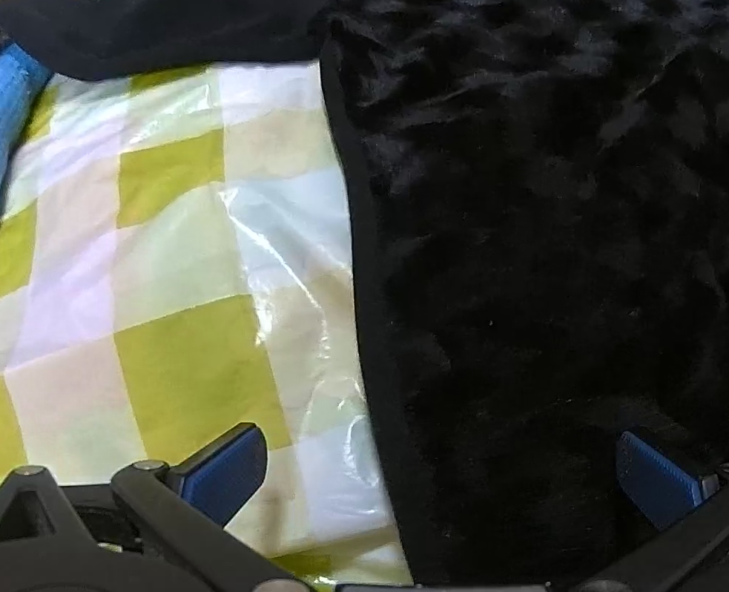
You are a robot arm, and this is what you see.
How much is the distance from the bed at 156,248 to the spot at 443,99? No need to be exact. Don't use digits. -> Fourteen centimetres.
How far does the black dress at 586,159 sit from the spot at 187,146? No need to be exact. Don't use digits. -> Eighteen centimetres.
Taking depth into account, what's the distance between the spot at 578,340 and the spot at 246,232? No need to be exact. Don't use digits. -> Thirteen centimetres.
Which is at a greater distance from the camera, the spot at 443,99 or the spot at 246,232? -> The spot at 443,99.
